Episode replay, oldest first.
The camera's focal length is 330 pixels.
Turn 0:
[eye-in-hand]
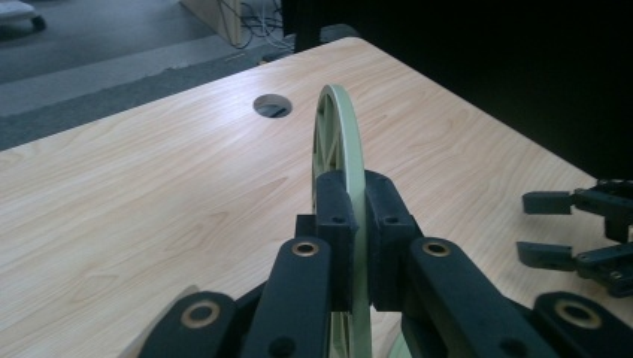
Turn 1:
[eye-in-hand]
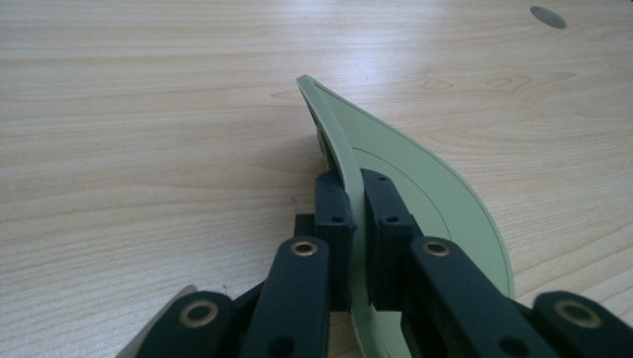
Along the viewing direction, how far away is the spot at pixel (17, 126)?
6.6 inches
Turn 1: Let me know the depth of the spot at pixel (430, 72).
11.0 inches
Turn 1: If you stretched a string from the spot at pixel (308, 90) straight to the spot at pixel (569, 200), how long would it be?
8.2 inches
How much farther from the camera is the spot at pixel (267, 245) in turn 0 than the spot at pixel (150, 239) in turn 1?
5.2 inches
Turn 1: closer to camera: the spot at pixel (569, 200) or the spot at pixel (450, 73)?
the spot at pixel (569, 200)
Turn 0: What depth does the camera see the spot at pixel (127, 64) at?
53.6 inches
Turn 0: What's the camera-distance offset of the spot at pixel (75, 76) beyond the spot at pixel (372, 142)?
34.4 inches
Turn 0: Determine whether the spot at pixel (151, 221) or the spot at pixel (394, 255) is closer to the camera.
the spot at pixel (394, 255)
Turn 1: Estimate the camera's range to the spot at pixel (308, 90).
5.4 inches
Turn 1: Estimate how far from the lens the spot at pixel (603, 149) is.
10.6 inches
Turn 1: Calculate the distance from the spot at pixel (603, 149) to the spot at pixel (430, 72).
6.2 inches
